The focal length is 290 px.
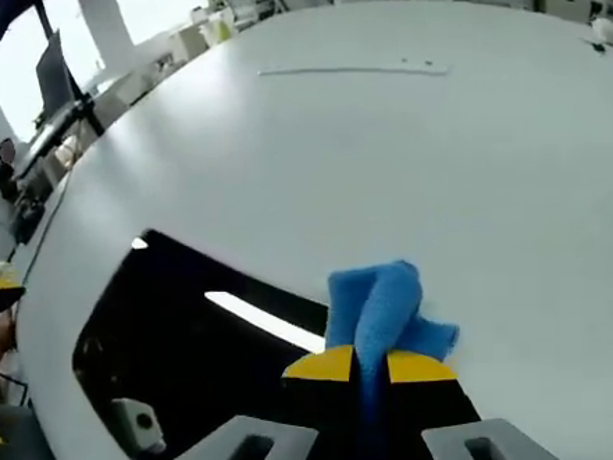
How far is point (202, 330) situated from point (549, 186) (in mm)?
252

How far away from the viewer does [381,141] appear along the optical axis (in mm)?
230

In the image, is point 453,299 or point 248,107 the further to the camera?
point 248,107

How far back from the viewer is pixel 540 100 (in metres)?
0.21

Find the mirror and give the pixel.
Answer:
(199, 337)

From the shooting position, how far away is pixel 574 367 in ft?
0.28

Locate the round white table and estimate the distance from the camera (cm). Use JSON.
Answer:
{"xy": [519, 156], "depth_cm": 17.7}

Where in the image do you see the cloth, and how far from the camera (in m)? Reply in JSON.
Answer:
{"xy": [380, 309], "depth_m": 0.108}

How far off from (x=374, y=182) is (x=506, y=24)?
553mm

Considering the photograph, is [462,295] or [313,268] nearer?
[462,295]

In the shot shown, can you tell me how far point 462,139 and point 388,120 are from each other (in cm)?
7.1

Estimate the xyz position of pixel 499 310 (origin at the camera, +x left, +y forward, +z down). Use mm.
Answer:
(-97, 122, 43)

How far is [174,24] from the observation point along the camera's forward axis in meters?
3.71

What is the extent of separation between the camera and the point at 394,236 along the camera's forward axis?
0.559 ft

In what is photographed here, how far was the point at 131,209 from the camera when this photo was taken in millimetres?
291

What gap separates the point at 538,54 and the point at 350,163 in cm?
37.4

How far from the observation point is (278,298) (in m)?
0.16

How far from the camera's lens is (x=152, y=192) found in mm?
296

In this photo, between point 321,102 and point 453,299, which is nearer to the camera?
point 453,299

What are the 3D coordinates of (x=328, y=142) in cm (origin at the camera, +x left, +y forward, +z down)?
(-1.8, 24.9, -7.7)
